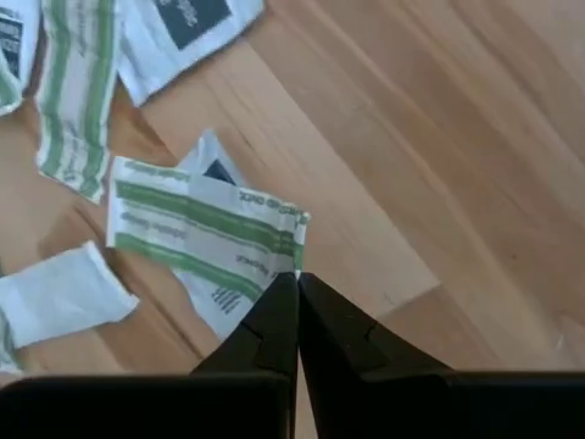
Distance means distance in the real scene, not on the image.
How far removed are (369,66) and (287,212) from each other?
1.85 inches

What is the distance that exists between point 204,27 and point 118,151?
0.054 metres

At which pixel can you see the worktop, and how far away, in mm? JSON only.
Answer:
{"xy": [451, 160], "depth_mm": 104}

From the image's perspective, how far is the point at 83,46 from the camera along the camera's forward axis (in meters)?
0.132

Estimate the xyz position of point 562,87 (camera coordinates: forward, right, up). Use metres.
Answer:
(0.094, 0.061, 0.030)

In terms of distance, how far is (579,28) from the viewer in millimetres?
92

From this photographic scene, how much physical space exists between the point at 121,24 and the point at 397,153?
0.098 metres

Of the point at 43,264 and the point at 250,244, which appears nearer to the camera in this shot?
the point at 250,244

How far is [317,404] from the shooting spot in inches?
3.24

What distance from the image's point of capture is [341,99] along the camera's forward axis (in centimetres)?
11.0

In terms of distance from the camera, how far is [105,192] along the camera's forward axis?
0.474 feet

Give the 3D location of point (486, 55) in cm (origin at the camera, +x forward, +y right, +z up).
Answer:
(9.8, 4.7, 4.0)

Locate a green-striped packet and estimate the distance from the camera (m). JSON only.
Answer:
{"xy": [204, 228], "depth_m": 0.133}

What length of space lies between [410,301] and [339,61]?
70 mm

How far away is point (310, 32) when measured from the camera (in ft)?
0.360

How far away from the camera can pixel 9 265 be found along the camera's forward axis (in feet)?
0.575

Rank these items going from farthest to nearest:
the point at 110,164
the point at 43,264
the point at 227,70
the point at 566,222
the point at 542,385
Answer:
the point at 43,264
the point at 110,164
the point at 227,70
the point at 566,222
the point at 542,385

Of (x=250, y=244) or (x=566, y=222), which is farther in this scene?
(x=250, y=244)

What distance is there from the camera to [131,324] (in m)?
0.155
